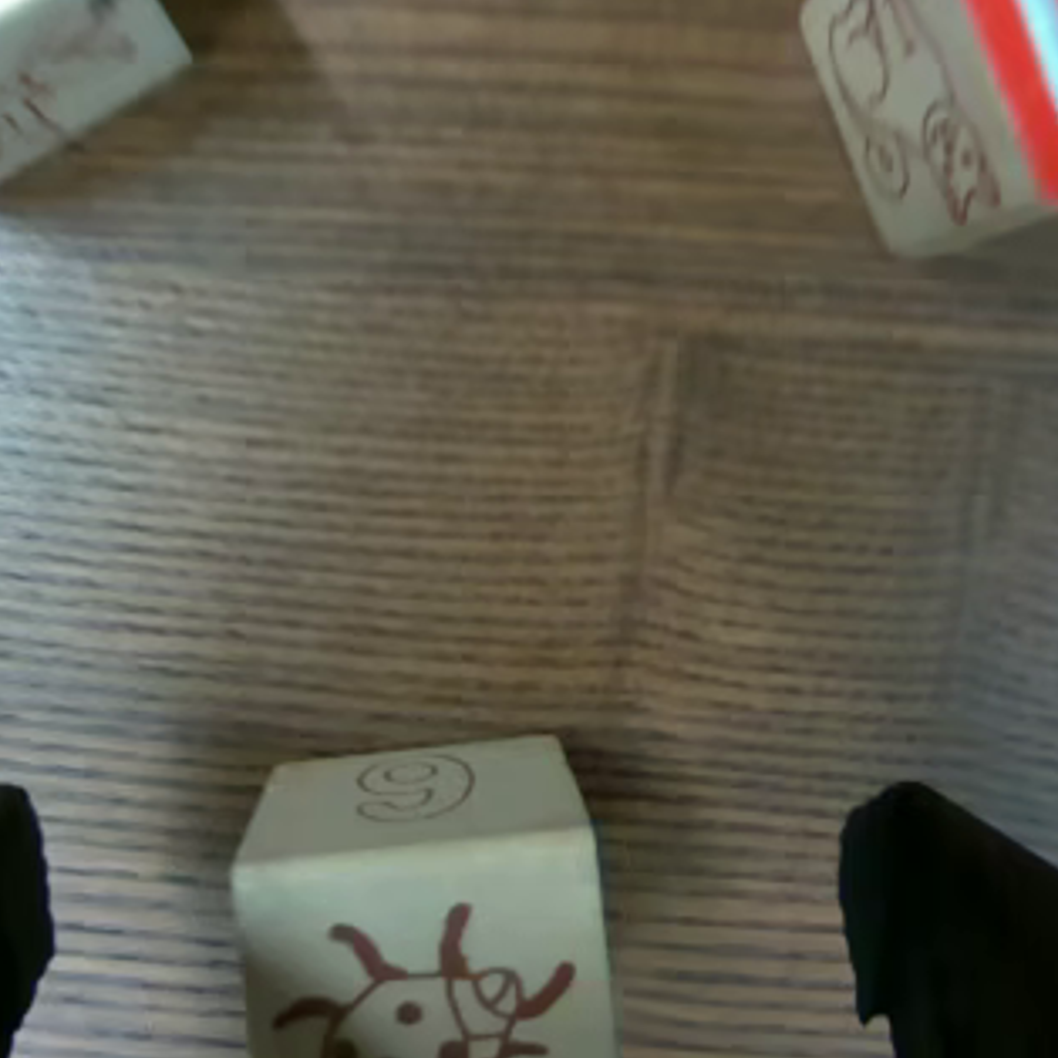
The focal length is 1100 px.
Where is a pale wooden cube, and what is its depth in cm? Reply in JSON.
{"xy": [412, 877], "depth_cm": 8.9}
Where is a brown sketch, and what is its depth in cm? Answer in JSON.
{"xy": [891, 82], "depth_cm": 10.5}
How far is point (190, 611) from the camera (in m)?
0.120
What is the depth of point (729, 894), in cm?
12.2
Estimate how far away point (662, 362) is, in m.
0.121
